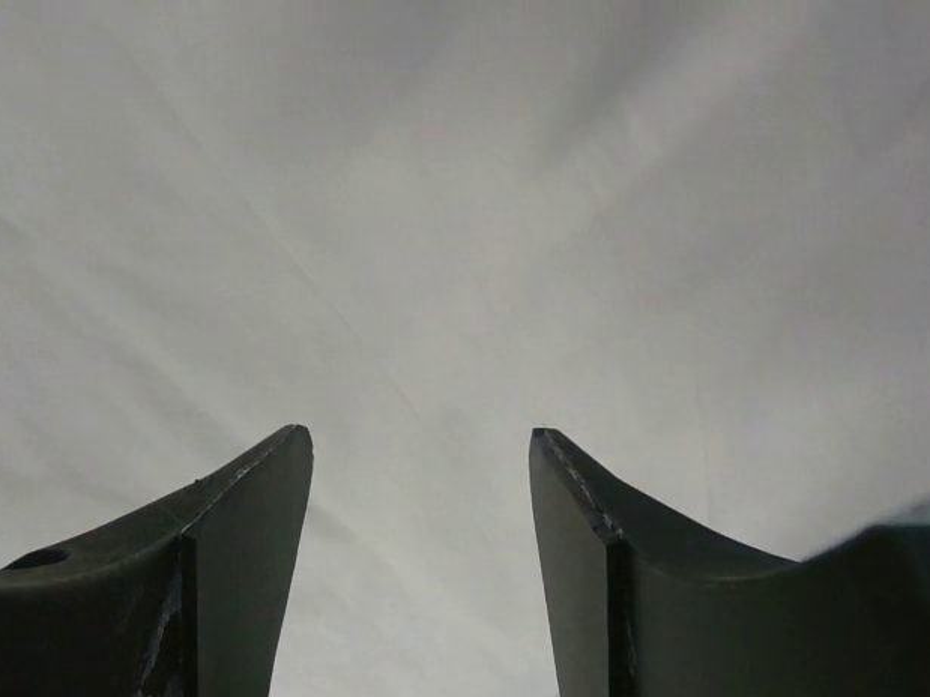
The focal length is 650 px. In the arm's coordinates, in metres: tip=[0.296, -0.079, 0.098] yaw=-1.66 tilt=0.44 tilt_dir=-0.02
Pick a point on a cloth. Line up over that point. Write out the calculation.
Cloth: at (427, 226)
Spot straight below the gripper: (439, 303)
Gap right in the picture ≈ -0.003 m
Gap up in the picture ≈ 0.028 m
Picture right, in the arm's axes = (cos(yaw), sin(yaw)) = (cos(-1.66), sin(-1.66)) = (-0.089, -0.996)
Picture up, in the arm's axes = (-sin(yaw), cos(yaw)) = (0.996, -0.089)
Move = gap right * picture right + gap up * picture up = -0.003 * (-0.089, -0.996) + 0.028 * (0.996, -0.089) = (0.028, 0.000) m
Goal = tip + move = (0.296, -0.079) + (0.028, 0.000) = (0.324, -0.079) m
Distance to move = sqrt(0.028^2 + 0.000^2) = 0.028 m
Lined up before the move (within 0.02 m)? 0.028 >= 0.02, so no
